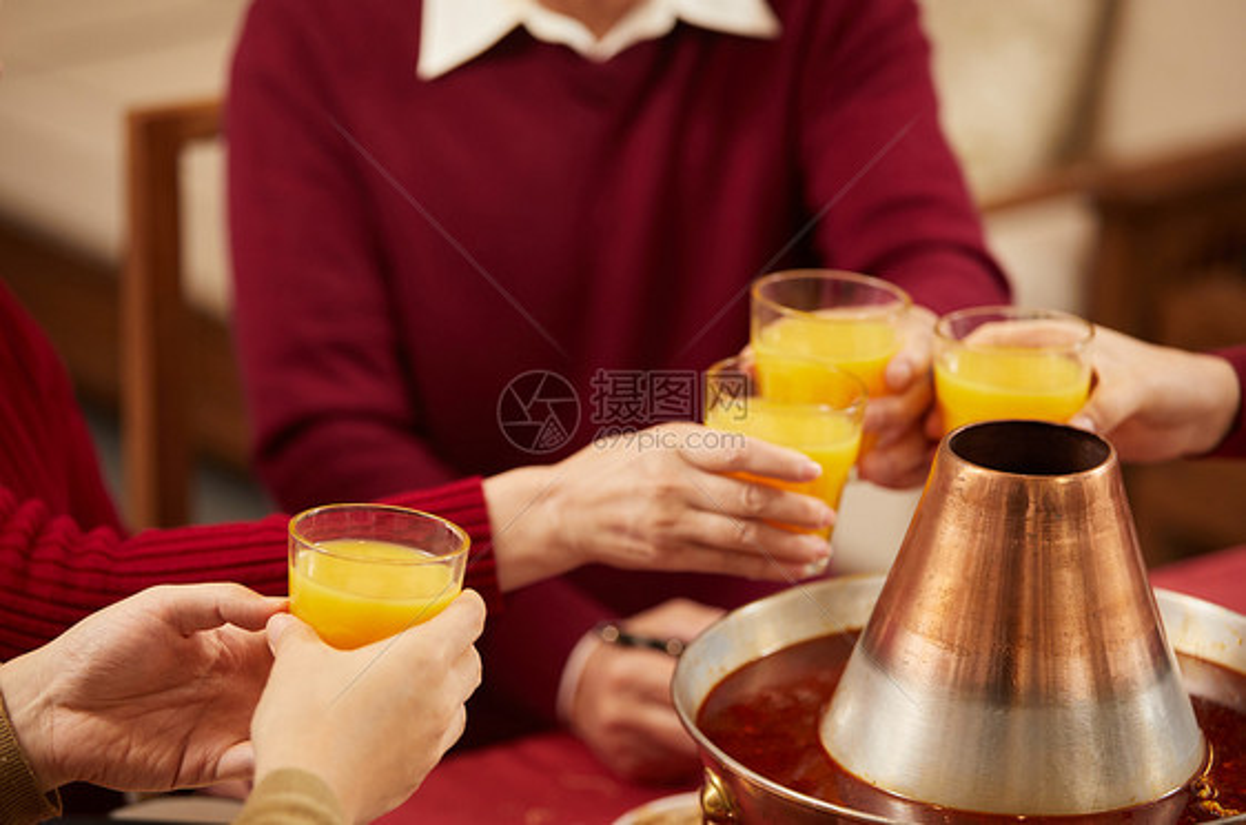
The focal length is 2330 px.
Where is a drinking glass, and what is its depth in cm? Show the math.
Location: (373, 571)
Edge pixels: (291, 579), (466, 557)
Size in pixels = √((466 − 291)² + (579 − 557)²) = 176 px
Actual size ≈ 7.4 cm
Depth = focal length × actual size / size in pixels = 2330 × 7.4 / 176 = 98.0 cm
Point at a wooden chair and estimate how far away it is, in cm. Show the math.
Location: (169, 331)
Edge pixels: (160, 109), (178, 522)
Size in pixels = √((178 − 160)² + (522 − 109)²) = 413 px
Actual size ≈ 29.0 cm
Depth = focal length × actual size / size in pixels = 2330 × 29.0 / 413 = 163.6 cm
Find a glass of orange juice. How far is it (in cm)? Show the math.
Location: (792, 415)
Edge pixels: (708, 371), (856, 451)
Size in pixels = √((856 − 708)² + (451 − 371)²) = 168 px
Actual size ≈ 8.7 cm
Depth = focal length × actual size / size in pixels = 2330 × 8.7 / 168 = 120.7 cm
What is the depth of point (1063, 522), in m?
0.920
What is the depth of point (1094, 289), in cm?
220.9
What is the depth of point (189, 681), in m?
1.040
